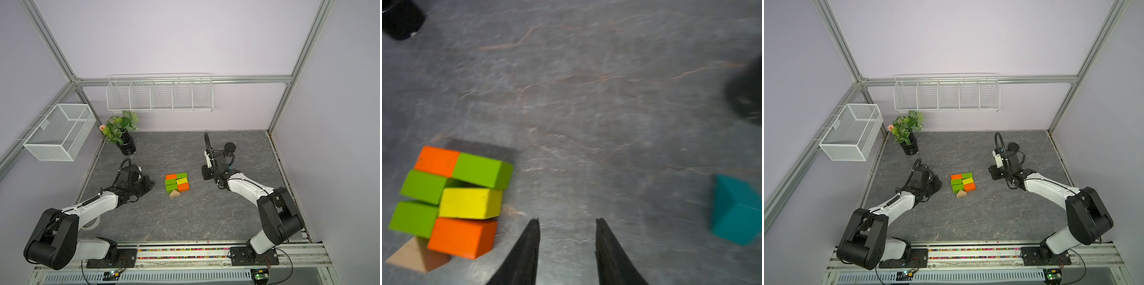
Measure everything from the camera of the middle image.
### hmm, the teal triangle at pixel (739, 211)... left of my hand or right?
Right

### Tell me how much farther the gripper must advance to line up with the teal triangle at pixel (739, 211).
Around 1.5 inches

